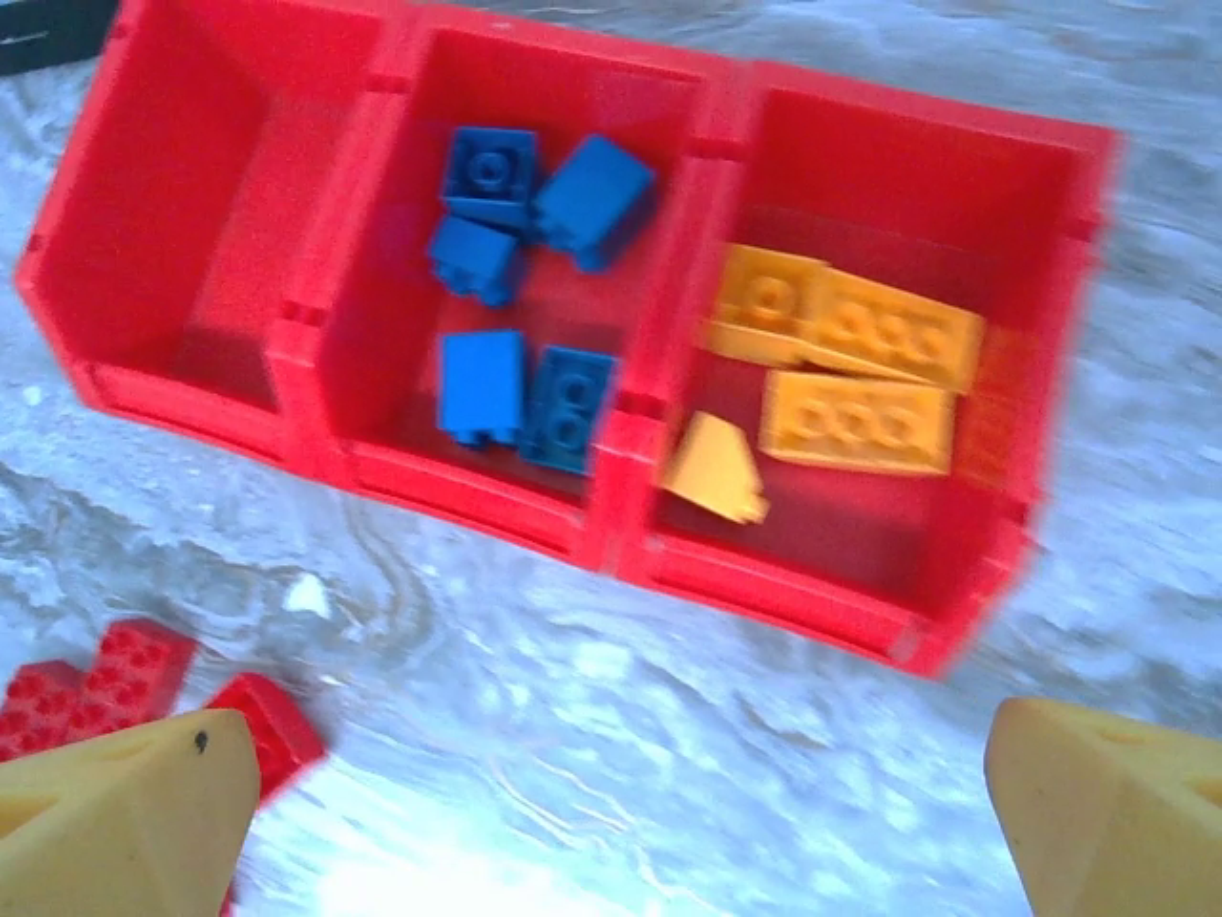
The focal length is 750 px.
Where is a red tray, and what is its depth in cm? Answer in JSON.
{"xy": [191, 172], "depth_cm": 32.8}
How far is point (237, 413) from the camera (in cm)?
29.5
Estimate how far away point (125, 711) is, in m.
0.311
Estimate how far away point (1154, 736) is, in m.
0.078
